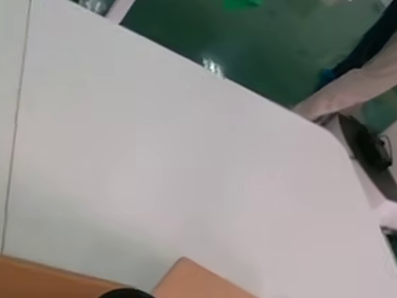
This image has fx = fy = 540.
Tell me how far into the scene pixel 214,66 sits, measured from the camera. (in feet) Round it. 8 feet
If you stretched a string from pixel 277,32 straight to pixel 162,225, how long would it be? (in feet) Round it. 9 feet
camera to pixel 373,178 distance pls
(in feet) Round it. 6 feet
depth from camera for pixel 162,225
(in feet) Round it. 2 feet
